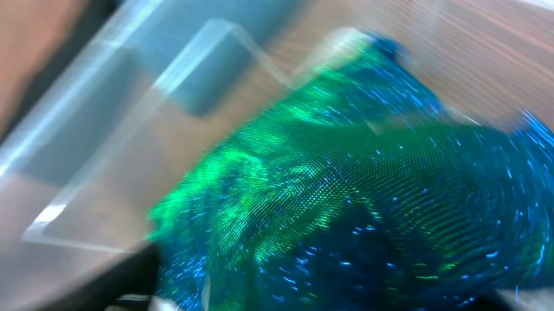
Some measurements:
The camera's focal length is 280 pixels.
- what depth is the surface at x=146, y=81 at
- 324 mm
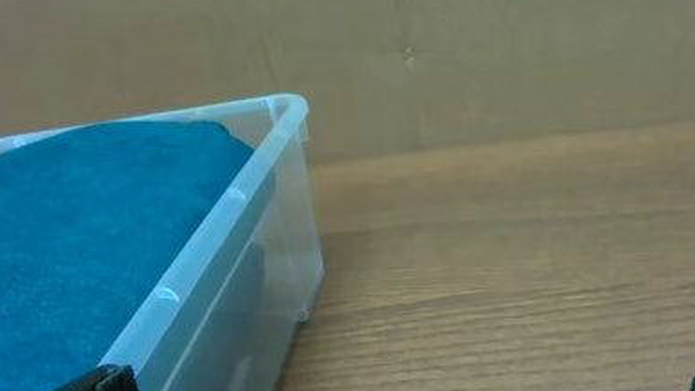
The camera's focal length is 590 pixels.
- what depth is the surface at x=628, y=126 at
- 570 mm
